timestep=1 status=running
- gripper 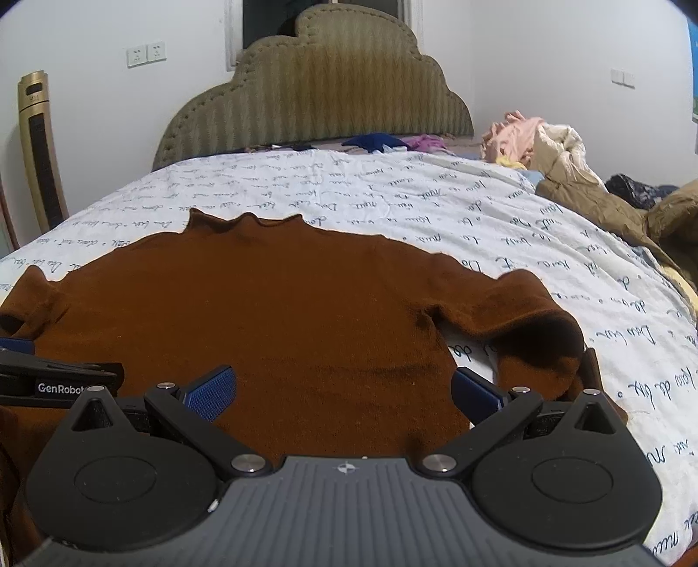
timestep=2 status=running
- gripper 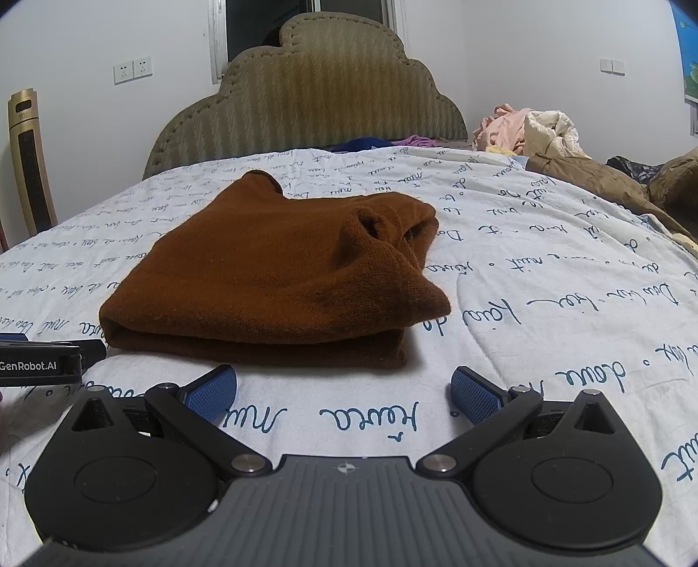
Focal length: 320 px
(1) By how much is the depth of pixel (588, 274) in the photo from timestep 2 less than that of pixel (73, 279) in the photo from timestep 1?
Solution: 3.9 inches
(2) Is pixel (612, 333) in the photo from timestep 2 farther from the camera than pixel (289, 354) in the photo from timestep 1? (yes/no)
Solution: no
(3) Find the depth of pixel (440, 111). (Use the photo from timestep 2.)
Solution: 75.3 inches
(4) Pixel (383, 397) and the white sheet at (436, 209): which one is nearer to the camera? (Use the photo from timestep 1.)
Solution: pixel (383, 397)
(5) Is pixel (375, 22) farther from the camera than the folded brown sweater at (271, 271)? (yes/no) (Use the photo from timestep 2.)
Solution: yes
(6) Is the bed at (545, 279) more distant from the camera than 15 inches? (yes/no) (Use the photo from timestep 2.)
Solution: no
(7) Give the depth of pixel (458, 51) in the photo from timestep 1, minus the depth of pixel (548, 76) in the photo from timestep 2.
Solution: 10.7 inches
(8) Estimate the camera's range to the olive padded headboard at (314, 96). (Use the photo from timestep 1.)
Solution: 53.8 inches
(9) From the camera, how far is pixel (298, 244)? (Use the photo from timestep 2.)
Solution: 8.2 inches
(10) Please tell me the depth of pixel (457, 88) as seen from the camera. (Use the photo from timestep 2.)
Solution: 76.6 inches
